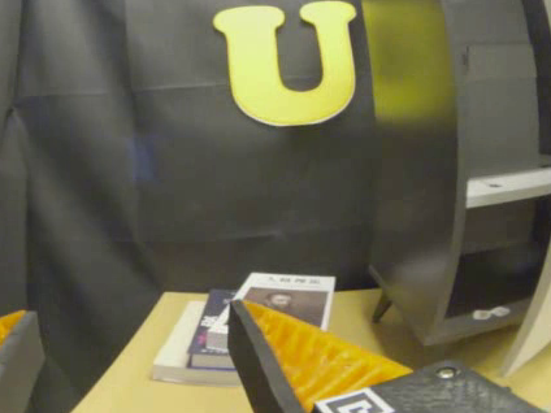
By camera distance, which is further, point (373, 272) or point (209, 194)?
point (209, 194)

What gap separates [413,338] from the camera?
2.632 ft

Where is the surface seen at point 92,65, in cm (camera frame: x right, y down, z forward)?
(-45.8, -40.5, 92.4)

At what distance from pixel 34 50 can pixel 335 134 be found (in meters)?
0.834

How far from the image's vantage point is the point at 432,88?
20.90 inches

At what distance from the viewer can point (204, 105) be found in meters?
0.989

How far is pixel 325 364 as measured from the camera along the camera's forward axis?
12.3cm

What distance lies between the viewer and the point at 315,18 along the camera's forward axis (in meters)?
0.964

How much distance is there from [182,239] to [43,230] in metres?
0.374

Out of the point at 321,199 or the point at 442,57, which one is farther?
the point at 321,199

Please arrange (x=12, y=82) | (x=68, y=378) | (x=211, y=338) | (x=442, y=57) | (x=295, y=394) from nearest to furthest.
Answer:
(x=295, y=394) < (x=442, y=57) < (x=211, y=338) < (x=12, y=82) < (x=68, y=378)

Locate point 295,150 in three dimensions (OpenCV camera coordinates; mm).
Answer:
(51, -155, 1029)

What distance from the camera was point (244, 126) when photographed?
1.007 meters

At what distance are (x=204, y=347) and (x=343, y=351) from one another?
0.577 m

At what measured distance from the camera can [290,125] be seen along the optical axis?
1006mm

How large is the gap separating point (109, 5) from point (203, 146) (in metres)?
0.499

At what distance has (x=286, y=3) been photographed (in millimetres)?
965
